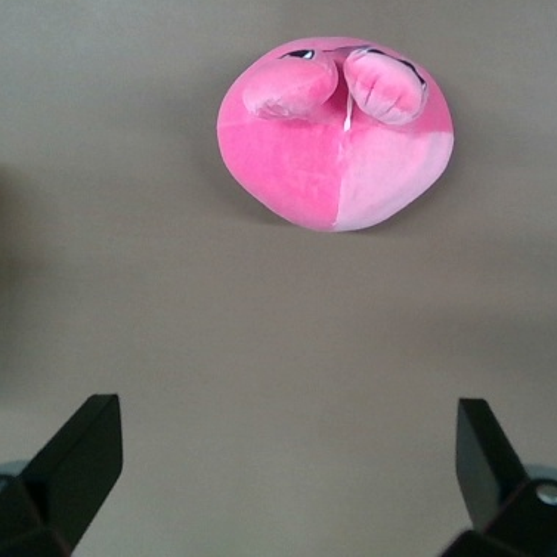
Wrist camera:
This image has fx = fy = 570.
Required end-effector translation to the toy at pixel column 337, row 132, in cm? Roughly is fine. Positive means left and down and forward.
-2, -8, 23
